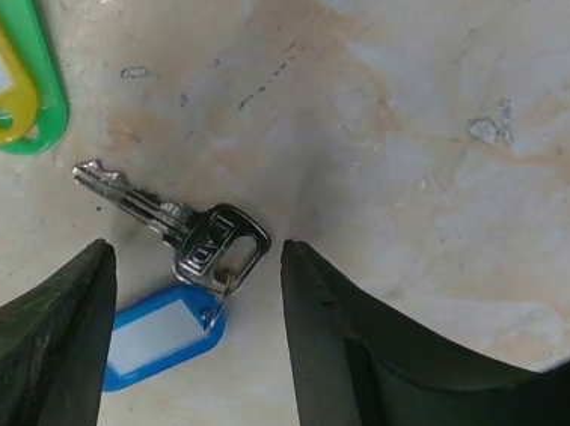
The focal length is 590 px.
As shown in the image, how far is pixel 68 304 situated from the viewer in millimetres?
98

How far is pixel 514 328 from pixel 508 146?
0.179 ft

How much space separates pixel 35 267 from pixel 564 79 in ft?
0.463

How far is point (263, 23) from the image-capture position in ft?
0.437

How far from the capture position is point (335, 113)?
144 mm

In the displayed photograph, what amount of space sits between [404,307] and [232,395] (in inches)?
2.19

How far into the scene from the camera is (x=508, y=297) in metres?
0.171

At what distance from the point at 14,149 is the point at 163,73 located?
0.041 meters

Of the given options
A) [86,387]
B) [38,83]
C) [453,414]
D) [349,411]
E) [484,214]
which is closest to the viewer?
[453,414]

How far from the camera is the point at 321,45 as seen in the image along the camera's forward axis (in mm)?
137

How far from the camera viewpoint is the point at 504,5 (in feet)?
0.452

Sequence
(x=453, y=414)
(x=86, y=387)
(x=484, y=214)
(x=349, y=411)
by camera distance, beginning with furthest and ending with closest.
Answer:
1. (x=484, y=214)
2. (x=86, y=387)
3. (x=349, y=411)
4. (x=453, y=414)

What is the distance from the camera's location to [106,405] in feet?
0.569

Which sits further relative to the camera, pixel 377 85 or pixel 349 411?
pixel 377 85

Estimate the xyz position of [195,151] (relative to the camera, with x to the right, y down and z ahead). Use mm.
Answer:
(-22, -15, 144)

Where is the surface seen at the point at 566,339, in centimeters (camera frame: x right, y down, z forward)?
(7.9, 3.5, 17.9)

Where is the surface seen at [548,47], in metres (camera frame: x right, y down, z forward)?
(0.061, -0.039, 0.143)

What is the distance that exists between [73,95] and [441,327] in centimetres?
11.7

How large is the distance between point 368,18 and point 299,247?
55 millimetres

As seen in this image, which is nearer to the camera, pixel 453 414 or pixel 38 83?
pixel 453 414

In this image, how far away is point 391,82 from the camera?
0.467ft

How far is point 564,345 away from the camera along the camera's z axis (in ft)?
0.588
